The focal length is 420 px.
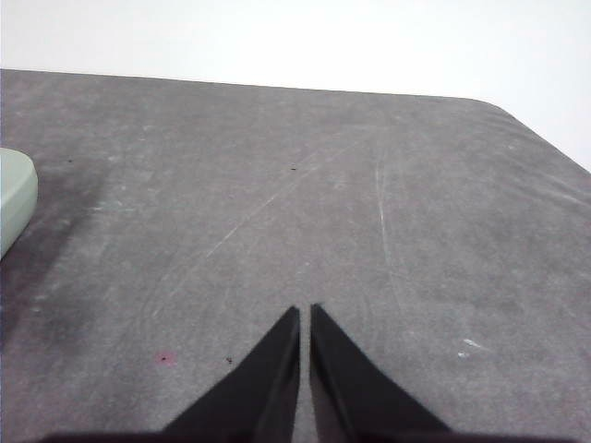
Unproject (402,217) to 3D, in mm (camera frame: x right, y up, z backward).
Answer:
(94, 3, -394)

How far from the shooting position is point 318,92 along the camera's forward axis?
69.1 centimetres

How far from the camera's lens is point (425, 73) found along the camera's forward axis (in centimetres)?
68.6

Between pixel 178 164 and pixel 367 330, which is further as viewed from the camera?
pixel 178 164

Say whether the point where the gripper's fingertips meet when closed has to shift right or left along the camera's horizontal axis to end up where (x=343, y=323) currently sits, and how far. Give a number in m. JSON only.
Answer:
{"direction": "right", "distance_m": 0.026}

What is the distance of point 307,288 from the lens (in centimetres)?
30.1

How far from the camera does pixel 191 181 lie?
0.41 meters

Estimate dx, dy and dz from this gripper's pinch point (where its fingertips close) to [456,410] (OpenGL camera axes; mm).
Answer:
(85, -76, -110)

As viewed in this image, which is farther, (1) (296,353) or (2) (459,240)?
(2) (459,240)

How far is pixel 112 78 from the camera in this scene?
0.64 m

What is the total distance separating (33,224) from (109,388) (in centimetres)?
17.5

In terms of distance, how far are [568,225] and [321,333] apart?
0.41 meters

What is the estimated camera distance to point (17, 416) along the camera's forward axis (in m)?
0.20

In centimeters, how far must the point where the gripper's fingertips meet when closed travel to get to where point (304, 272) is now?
19.2

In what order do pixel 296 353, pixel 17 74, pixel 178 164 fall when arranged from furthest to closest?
pixel 17 74 → pixel 178 164 → pixel 296 353

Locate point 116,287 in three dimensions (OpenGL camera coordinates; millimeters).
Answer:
(-126, -46, -283)

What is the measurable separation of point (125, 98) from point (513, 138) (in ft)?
1.81

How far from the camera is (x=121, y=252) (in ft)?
1.03

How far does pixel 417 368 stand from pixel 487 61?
0.60 metres

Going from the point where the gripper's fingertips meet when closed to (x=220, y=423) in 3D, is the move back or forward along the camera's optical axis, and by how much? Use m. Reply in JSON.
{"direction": "back", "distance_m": 0.055}

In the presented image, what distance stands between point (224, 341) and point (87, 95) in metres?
0.47

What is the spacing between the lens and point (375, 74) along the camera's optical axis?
683 mm

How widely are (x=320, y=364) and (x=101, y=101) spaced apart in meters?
0.57

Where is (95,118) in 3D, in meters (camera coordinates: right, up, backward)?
(-0.253, 0.124, -0.511)

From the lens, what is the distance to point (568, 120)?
0.73m

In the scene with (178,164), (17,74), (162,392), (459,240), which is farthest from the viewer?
(17,74)

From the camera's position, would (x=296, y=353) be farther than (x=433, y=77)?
No
